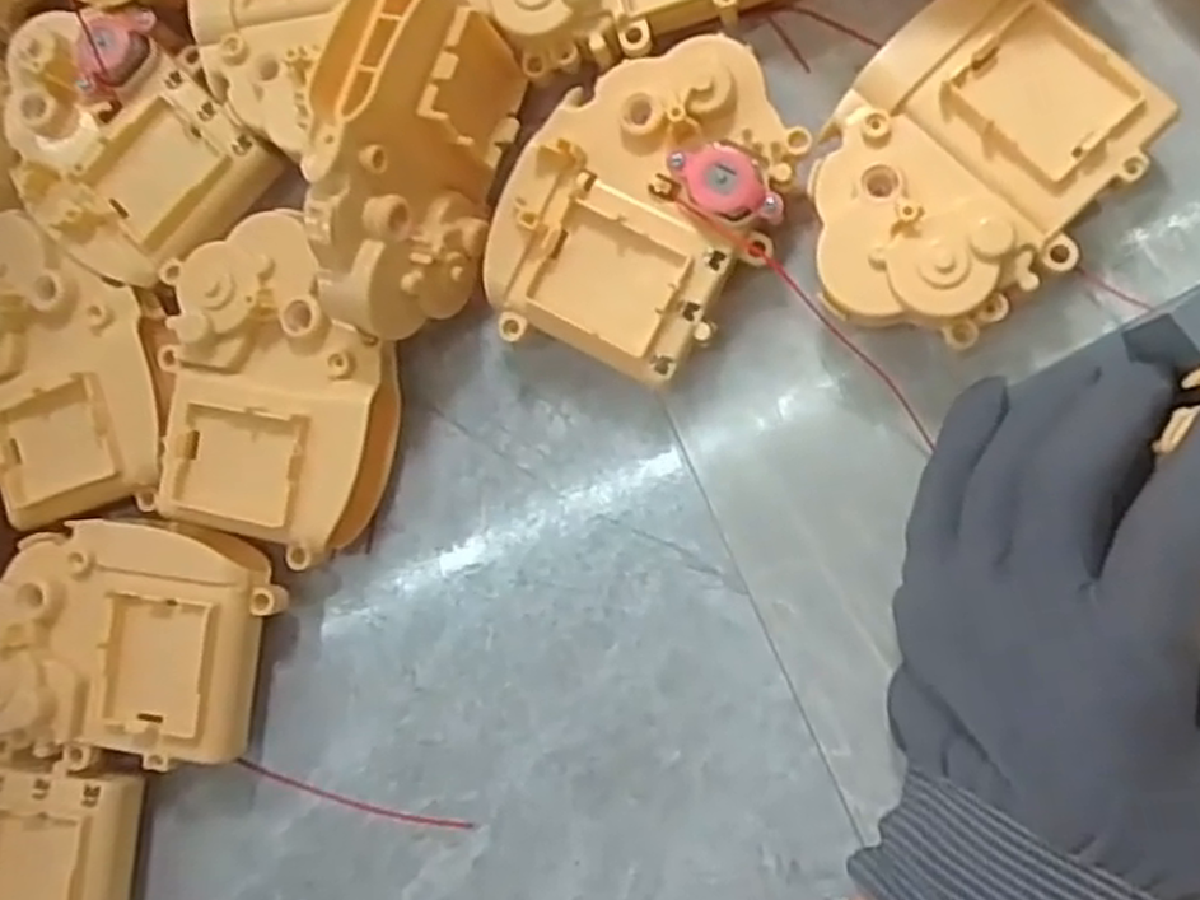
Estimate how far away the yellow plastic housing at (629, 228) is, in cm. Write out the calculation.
Edge pixels: (722, 33), (602, 363)
Real size ≈ 10.2 cm
Apparent size = √((722 − 602)² + (363 − 33)²) = 351 px
Focal length ≈ 1010 px
Distance = focal length × real size / apparent size = 1010 × 10.2 / 351 = 29.4 cm
